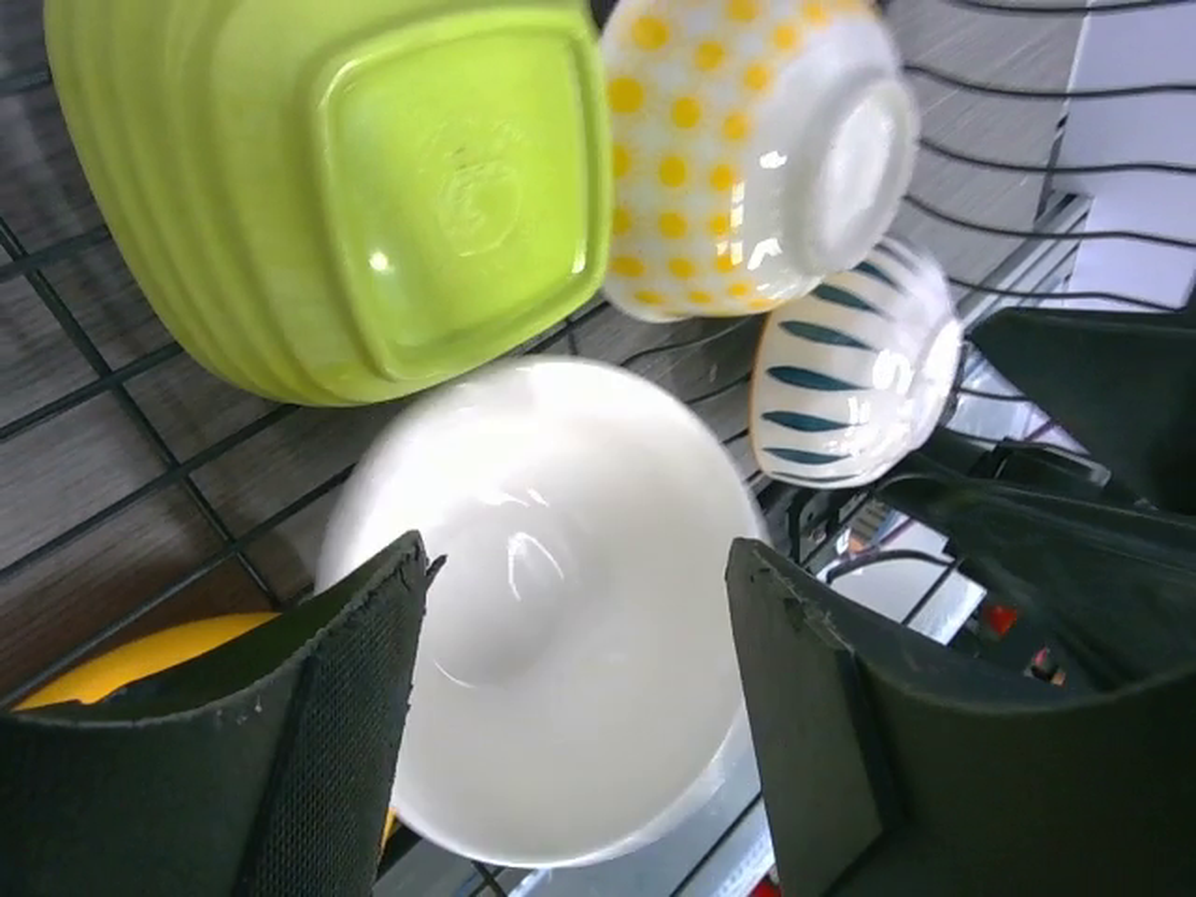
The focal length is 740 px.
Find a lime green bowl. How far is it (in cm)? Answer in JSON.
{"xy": [350, 191], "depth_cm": 11.5}
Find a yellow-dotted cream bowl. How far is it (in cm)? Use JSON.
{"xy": [767, 116], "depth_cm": 18.0}
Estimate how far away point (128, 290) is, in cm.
16.3
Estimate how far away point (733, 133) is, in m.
0.181
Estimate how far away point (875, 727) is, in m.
0.075
